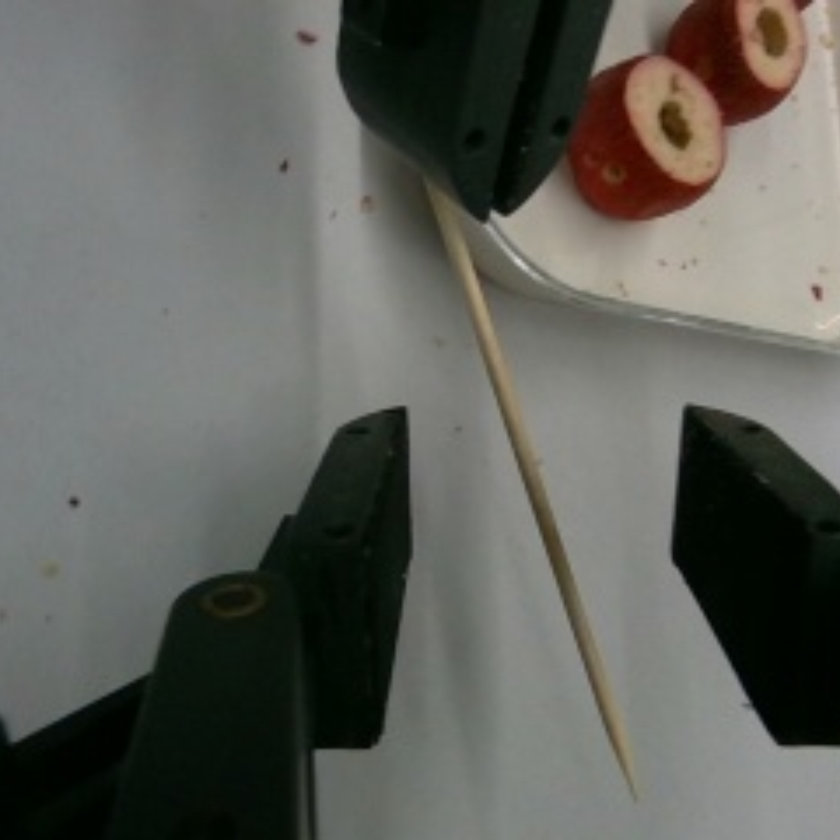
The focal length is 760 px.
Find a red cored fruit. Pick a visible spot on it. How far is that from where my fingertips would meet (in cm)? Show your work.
Where the fingertips would meet: pixel (538, 463), depth: about 11.2 cm
Red cored fruit: pixel (645, 148), depth: about 13.8 cm
Ahead = object depth - fingertip depth = 13.8 - 11.2 = 2.6 cm
Right of the fingertips: about 2.2 cm
Down from the fingertips: about -5.6 cm
Total distance = sqrt(ahead^2 + right^2 + down^2) = sqrt(2.6^2 + 2.2^2 + (-5.6)^2) = 6.6 cm
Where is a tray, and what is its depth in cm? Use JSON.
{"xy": [792, 264], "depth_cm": 19.2}
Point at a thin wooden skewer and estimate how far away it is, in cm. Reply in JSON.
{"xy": [456, 246], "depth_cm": 12.5}
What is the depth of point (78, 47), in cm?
10.8
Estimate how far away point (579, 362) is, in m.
0.152
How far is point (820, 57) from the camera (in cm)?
21.5
